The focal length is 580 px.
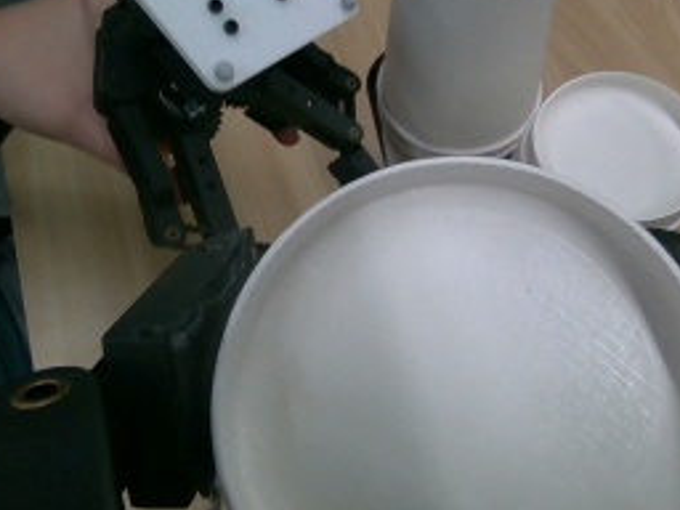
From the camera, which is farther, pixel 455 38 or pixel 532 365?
pixel 455 38

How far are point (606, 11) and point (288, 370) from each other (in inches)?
20.48

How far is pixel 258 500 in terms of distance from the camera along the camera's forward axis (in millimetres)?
75

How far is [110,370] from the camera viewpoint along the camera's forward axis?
73mm

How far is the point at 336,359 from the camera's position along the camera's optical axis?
79 millimetres

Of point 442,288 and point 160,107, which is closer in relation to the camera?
point 442,288

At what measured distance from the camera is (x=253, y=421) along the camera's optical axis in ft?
0.256

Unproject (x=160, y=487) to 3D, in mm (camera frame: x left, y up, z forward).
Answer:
(22, -29, 77)

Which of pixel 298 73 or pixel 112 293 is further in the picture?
pixel 112 293

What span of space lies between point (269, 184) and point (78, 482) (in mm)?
404

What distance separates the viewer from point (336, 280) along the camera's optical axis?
0.081 meters

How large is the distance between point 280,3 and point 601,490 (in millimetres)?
160

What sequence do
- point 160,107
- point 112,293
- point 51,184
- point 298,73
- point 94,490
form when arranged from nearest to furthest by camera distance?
point 94,490 < point 160,107 < point 298,73 < point 112,293 < point 51,184

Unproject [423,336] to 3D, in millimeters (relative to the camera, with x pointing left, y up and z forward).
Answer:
(-11, -11, 78)

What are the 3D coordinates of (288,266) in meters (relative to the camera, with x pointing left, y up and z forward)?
(0.007, -0.002, 0.081)

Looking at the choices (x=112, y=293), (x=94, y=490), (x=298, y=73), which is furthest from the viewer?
(x=112, y=293)

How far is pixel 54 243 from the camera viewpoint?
45.4 cm

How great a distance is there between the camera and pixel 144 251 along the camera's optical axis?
444 mm

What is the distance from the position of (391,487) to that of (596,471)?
26 mm

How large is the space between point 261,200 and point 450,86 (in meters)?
0.224

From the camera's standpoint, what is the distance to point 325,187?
44.6cm

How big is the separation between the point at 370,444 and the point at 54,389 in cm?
3.8

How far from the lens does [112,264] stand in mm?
442
